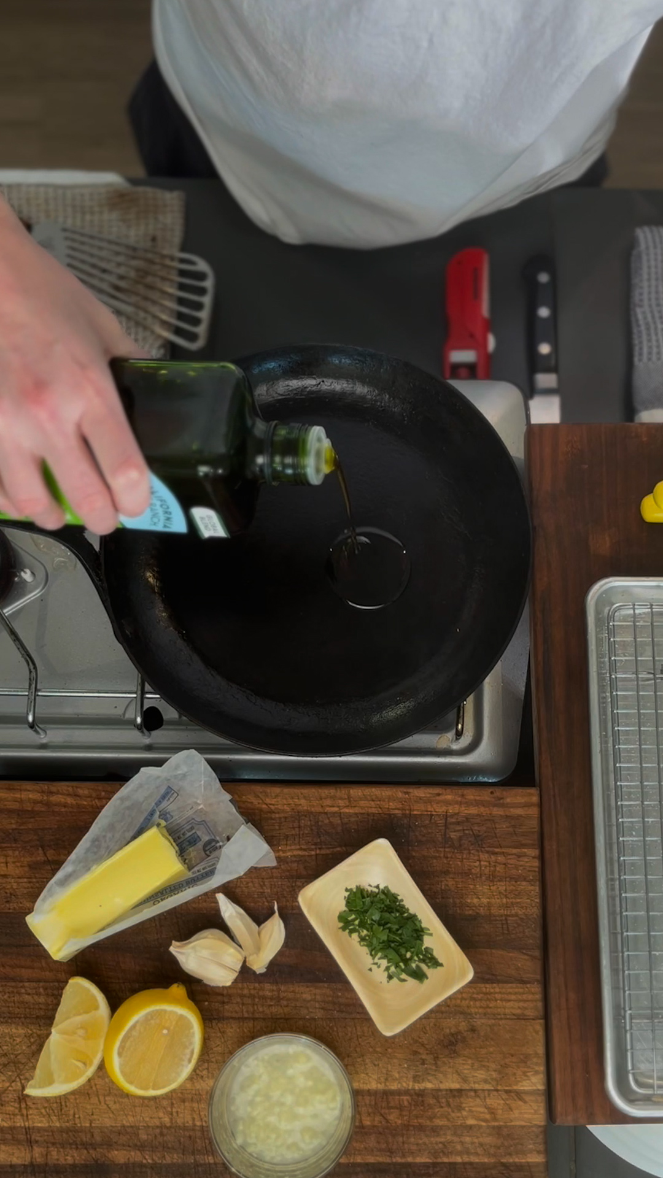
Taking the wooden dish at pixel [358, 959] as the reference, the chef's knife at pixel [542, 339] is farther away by 29 cm.
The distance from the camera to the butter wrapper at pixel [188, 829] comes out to 83 cm.
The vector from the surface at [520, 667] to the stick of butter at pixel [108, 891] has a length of 32 cm.
